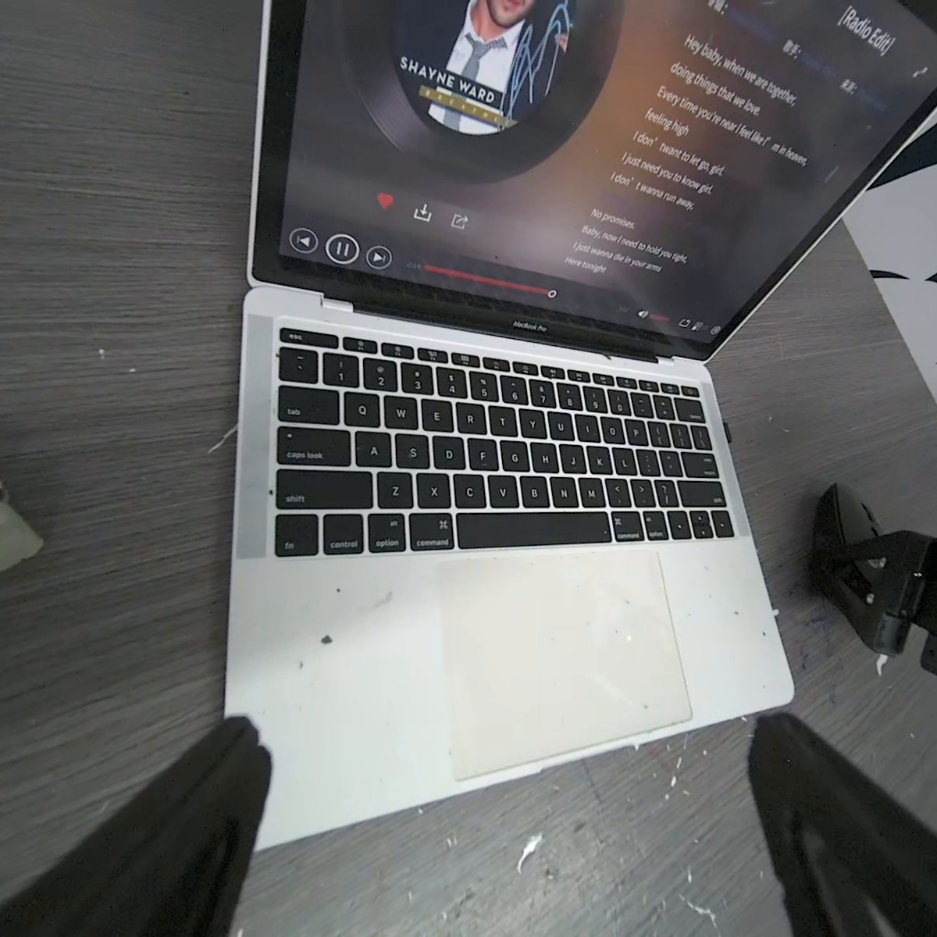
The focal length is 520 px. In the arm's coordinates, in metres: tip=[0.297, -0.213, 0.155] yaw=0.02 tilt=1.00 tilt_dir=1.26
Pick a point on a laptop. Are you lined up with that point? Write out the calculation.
Laptop: at (351, 690)
Where the gripper would land if lowered straight down: (342, 732)
Error right in the image ≈ 0.002 m
Error up in the image ≈ 0.015 m
Image right, in the arm's axes = (cos(yaw), sin(yaw)) = (cos(0.02), sin(0.02)) = (1.000, 0.020)
Image up, in the arm's axes = (-sin(yaw), cos(yaw)) = (-0.020, 1.000)
Move = error right × image right + error up × image up = 0.002 × (1.000, 0.020) + 0.015 × (-0.020, 1.000) = (0.002, 0.015) m
New position = tip + move = (0.297, -0.213) + (0.002, 0.015) = (0.299, -0.198) m
Distance to move = √(0.002² + 0.015²) = 0.015 m
Lined up (within 0.02 m)? 0.015 < 0.02, so yes
